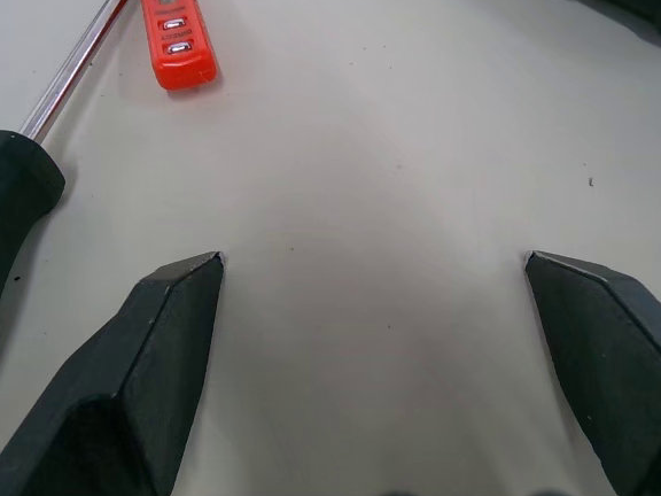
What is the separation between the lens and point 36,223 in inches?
4.49

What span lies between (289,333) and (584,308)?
0.056m

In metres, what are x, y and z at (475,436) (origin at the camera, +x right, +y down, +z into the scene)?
(0.027, 0.035, 0.084)

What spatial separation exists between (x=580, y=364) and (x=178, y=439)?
7.1cm

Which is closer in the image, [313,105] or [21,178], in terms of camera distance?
[21,178]

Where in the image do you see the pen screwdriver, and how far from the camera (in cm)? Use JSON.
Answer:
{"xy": [176, 31], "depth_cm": 13.8}

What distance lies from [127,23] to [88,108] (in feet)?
0.137

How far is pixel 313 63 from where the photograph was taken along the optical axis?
14.3 cm

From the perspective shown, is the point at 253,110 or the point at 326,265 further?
the point at 253,110

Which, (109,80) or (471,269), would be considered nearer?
(471,269)

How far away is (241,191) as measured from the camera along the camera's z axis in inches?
4.60

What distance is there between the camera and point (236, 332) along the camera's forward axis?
9.7cm

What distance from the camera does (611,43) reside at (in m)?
0.145

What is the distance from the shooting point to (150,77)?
0.461 ft

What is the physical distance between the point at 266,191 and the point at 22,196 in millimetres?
57

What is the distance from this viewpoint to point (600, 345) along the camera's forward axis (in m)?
0.073

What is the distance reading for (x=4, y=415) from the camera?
3.53 inches

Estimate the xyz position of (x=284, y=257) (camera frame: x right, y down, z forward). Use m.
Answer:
(-0.011, 0.002, 0.106)
